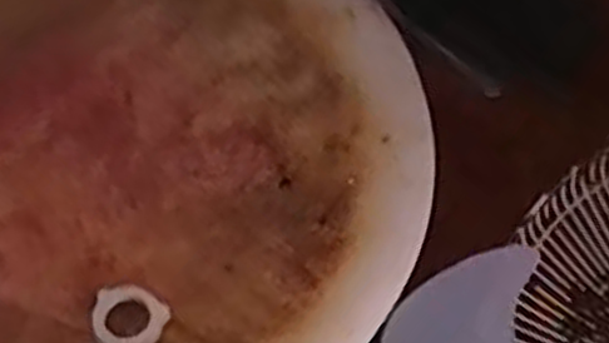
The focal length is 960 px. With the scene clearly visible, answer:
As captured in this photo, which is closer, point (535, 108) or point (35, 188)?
point (35, 188)

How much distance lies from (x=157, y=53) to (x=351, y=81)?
144 mm

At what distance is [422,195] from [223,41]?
187 mm

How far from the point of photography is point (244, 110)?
2.290 feet

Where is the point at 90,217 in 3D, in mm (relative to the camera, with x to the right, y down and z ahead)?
(-146, 31, 661)

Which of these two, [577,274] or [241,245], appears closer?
[241,245]

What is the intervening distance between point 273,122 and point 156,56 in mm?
99

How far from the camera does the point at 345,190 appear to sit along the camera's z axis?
67.9cm

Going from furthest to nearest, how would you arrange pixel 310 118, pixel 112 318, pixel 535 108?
pixel 535 108
pixel 310 118
pixel 112 318

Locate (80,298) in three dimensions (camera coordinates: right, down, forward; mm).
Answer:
(-148, 84, 638)

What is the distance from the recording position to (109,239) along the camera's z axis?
0.656 m

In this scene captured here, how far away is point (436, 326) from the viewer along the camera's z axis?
26.84 inches

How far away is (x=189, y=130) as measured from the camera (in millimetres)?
691

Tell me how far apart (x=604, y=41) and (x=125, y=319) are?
1.536 ft

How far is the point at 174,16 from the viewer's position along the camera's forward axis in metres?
0.717

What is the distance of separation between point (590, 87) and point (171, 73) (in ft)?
1.189

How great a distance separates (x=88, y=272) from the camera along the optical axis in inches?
25.43

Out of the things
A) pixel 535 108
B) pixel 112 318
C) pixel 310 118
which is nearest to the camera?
pixel 112 318

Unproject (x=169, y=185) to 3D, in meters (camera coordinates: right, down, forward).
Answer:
(-0.094, 0.010, 0.673)

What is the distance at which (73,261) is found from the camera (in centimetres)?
65.1

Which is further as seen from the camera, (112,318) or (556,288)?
(556,288)

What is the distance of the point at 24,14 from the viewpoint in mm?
713

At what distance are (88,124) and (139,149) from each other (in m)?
0.041
